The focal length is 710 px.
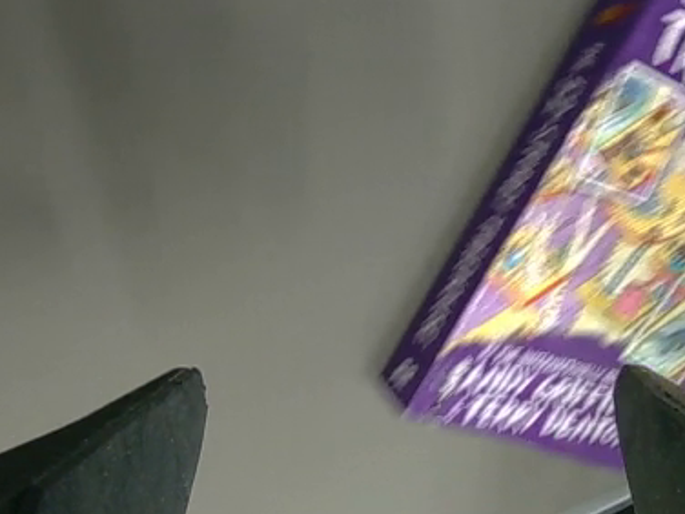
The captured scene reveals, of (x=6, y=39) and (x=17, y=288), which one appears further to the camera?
(x=17, y=288)

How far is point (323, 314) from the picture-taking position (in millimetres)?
223

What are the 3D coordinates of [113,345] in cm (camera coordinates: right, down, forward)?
(-6.1, 2.4, 19.5)

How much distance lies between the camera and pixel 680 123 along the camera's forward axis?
23.0cm

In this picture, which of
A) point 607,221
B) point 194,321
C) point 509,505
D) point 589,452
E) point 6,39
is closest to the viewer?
point 6,39

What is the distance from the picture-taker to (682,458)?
0.349ft

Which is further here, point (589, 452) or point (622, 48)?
point (589, 452)

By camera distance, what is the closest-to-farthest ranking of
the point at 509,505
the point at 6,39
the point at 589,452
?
the point at 6,39 < the point at 589,452 < the point at 509,505

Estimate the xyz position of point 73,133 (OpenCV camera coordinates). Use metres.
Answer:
(-0.059, -0.027, 0.165)

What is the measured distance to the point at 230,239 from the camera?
196 millimetres

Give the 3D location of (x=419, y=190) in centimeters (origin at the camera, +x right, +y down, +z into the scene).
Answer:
(2.4, -2.0, 21.7)

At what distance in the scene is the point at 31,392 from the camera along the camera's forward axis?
191 millimetres

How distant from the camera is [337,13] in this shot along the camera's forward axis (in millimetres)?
179

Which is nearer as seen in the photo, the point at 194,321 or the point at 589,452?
the point at 194,321

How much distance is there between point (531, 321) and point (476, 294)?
28 mm

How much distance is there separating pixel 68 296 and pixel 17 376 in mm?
26

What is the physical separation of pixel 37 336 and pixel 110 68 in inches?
2.75

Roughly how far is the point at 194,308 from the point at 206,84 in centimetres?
6.2

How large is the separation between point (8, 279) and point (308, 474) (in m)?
0.13

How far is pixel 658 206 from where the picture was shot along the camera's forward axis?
0.24m

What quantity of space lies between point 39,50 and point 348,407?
0.15 metres

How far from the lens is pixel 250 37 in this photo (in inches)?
6.79

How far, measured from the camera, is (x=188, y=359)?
0.684 feet
